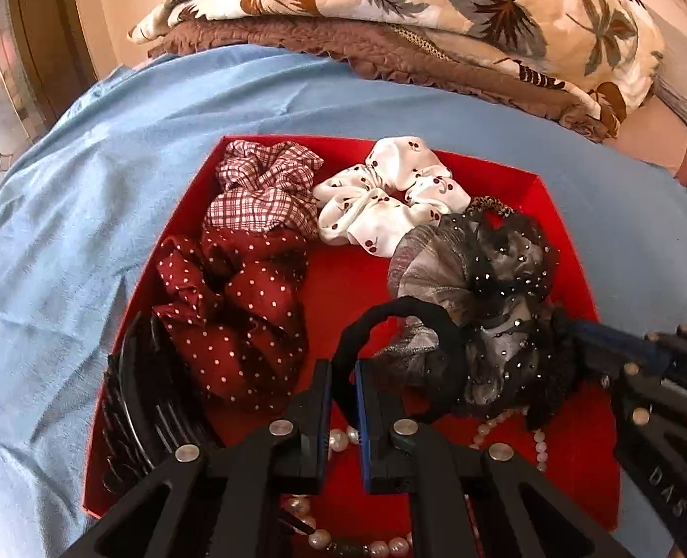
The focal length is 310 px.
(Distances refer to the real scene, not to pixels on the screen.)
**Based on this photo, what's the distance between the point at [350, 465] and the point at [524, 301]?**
Approx. 9.8 centimetres

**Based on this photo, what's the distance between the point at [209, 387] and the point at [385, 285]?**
Approx. 10.1 centimetres

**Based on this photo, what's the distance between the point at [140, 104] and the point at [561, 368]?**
Approx. 51.5 centimetres

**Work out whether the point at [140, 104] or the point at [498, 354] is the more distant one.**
The point at [140, 104]

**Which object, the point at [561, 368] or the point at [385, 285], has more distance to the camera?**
The point at [385, 285]

